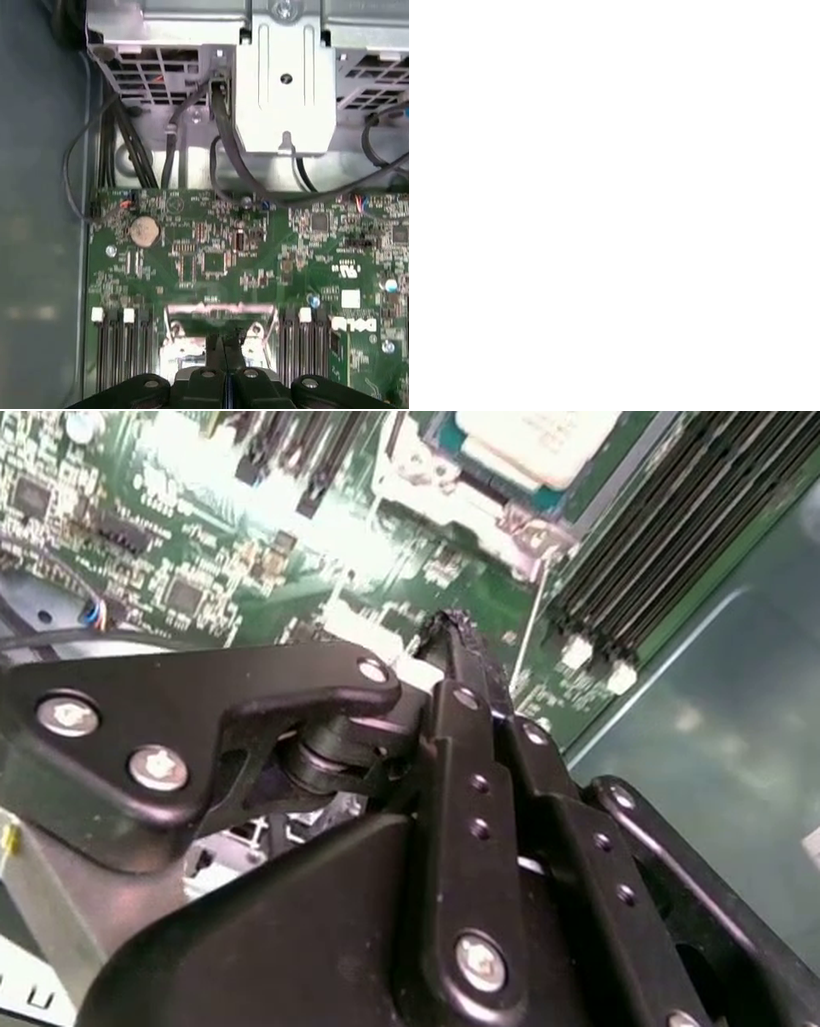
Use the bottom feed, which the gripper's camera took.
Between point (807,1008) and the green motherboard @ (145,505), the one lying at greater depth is the green motherboard @ (145,505).
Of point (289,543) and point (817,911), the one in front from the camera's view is point (817,911).
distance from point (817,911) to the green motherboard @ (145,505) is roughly 23 cm
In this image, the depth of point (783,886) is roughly 15 cm.
